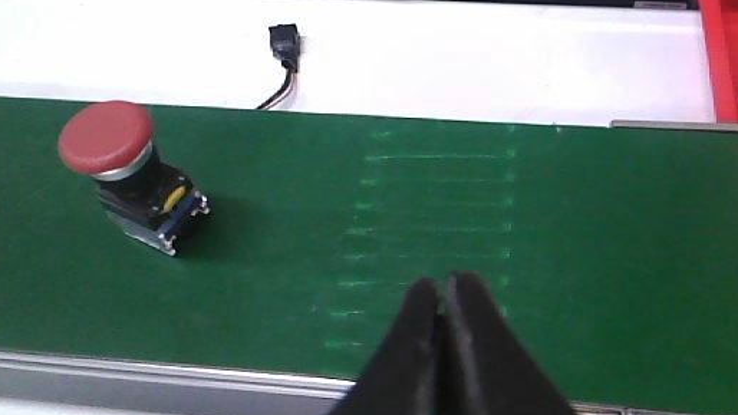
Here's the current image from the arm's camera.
**After a horizontal flip of the picture, would the red button @ (108, 134) sit further to the right or left than the small black connector @ (283, 36)?**
right

**In a copy of this image mirrored top-to-bottom, is the small black connector @ (283, 36) to the right or left of the red button @ (108, 134)?**
right

